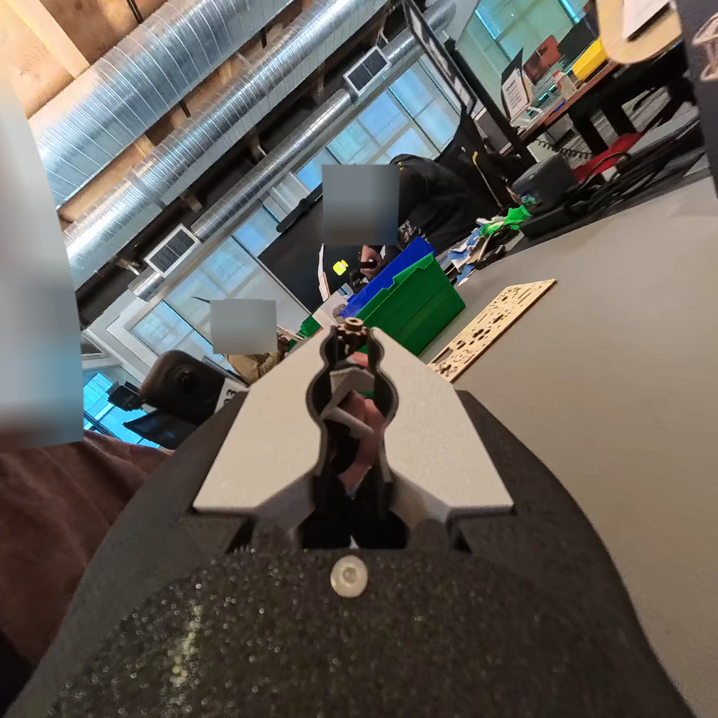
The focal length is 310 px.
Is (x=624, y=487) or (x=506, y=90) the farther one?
(x=506, y=90)

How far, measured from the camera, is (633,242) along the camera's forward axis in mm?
293

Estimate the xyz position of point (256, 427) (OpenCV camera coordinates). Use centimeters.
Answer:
(-2.7, 1.8, 8.2)

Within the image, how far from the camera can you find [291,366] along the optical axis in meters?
0.105

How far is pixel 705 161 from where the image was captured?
1.007ft

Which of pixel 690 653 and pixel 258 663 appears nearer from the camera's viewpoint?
pixel 258 663

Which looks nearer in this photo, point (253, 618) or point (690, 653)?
point (253, 618)

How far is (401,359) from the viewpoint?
0.359 ft

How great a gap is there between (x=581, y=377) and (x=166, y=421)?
4.784 ft

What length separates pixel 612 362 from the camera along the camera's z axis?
0.665 feet

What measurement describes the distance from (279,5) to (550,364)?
3741mm

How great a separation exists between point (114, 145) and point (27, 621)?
10.557ft

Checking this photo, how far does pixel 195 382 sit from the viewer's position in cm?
23.7

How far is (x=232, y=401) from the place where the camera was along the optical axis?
9.0 cm

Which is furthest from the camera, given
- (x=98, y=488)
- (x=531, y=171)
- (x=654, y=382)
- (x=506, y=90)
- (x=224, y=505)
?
(x=506, y=90)

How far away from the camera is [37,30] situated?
185.2cm

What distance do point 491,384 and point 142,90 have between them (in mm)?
3176

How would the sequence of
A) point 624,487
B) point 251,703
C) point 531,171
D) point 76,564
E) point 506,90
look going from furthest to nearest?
point 506,90, point 531,171, point 76,564, point 624,487, point 251,703

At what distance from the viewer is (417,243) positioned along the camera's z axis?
91.4 centimetres

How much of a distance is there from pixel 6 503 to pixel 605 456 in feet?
1.330

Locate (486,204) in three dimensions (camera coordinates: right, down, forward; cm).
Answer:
(51.2, -62.1, 127.1)

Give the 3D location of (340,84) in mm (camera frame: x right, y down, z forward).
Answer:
(-281, -4047, 4647)

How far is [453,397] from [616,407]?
0.144 meters
